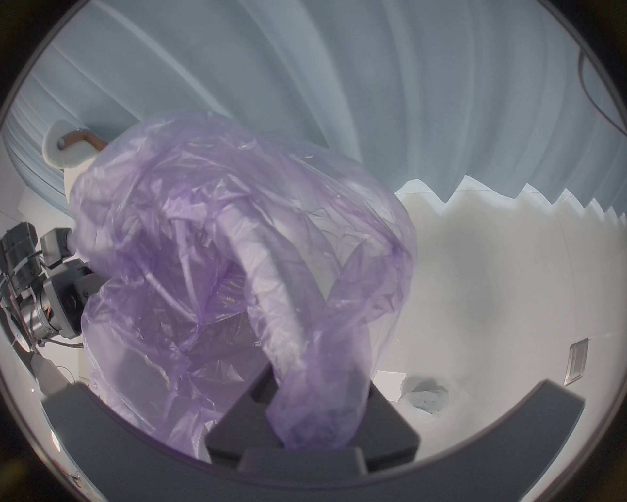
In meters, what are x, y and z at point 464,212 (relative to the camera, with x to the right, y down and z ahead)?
(0.422, -0.107, 0.365)

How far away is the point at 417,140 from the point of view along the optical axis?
1.042 feet

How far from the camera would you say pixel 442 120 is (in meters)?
0.227

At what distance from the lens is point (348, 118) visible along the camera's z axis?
24.1 cm

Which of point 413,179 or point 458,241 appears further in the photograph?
point 413,179

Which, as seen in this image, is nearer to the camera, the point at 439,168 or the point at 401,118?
the point at 401,118

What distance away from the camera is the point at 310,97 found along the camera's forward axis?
0.270 meters

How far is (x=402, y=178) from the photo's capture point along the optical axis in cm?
41.7

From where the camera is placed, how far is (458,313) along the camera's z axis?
301mm

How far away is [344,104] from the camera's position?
0.714ft

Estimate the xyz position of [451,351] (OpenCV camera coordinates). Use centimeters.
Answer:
(31.2, 22.5, 27.7)

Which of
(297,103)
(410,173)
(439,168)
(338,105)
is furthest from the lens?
(410,173)

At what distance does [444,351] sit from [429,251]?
249 mm

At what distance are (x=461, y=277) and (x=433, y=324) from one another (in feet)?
0.434

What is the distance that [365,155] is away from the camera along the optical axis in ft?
1.028

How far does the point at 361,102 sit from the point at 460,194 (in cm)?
39.3

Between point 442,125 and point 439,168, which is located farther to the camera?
point 439,168

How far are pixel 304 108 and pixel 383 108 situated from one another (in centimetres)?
15.9

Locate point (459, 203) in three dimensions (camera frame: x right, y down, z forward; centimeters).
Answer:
(42.1, -13.8, 37.8)

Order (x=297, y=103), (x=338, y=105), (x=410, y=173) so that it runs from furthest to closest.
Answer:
(x=410, y=173) → (x=297, y=103) → (x=338, y=105)

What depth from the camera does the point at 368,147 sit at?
0.303 m

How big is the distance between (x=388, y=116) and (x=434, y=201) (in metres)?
0.289

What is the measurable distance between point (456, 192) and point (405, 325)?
405 millimetres
